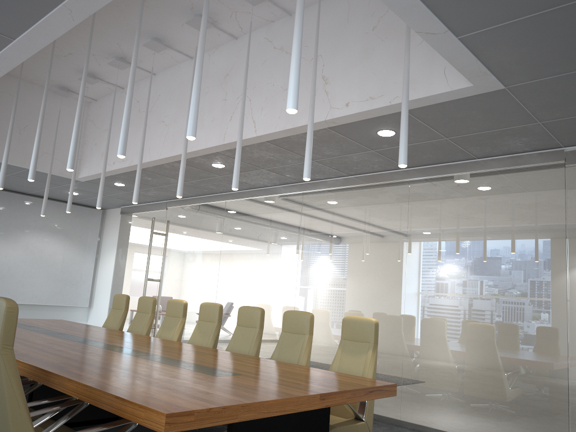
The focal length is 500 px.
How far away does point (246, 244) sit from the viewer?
9.19 meters

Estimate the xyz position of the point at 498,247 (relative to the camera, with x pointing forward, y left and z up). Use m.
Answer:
(6.12, -2.58, -0.38)

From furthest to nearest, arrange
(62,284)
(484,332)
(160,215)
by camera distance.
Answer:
1. (62,284)
2. (160,215)
3. (484,332)

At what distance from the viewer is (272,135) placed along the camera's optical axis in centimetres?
614

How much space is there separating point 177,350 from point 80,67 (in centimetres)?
527

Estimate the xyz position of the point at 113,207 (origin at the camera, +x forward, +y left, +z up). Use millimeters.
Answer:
(12651, 4430, 221)

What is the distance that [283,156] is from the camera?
703cm

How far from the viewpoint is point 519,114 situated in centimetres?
494

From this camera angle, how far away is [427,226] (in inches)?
268

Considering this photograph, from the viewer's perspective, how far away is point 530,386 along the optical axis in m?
5.61

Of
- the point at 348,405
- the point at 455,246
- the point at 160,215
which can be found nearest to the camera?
the point at 348,405

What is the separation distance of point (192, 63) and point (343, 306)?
14.1ft

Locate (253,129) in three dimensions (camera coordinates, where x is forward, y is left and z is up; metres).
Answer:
(6.26, 0.43, 1.09)

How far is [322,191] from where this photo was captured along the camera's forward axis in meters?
8.17

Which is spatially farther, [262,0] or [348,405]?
[262,0]

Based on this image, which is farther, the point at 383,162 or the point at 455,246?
the point at 383,162

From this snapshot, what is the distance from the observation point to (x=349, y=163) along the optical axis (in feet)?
23.3

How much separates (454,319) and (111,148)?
20.6ft

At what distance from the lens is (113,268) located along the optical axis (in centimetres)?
1233

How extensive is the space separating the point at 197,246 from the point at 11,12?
6.73 metres

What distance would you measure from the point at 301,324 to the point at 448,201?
2640mm

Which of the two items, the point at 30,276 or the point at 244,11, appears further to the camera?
the point at 30,276

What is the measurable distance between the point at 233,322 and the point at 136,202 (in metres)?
3.36
